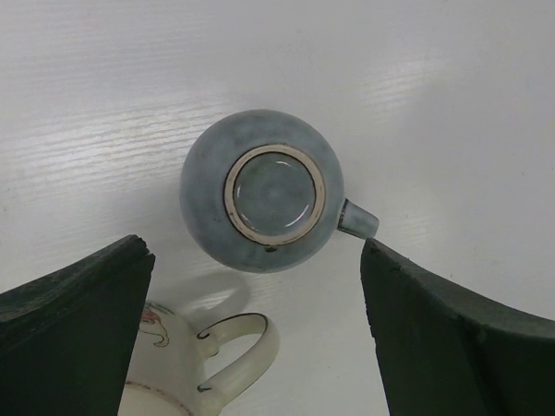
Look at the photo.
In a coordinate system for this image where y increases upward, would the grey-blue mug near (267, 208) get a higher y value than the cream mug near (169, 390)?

Yes.

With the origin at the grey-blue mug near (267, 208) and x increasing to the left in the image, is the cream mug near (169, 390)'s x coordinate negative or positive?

Positive.

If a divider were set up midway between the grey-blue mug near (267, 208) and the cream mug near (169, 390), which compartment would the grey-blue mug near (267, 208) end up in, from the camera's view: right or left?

Right.

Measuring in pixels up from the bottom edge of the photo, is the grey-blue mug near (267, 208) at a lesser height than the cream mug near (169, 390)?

No.

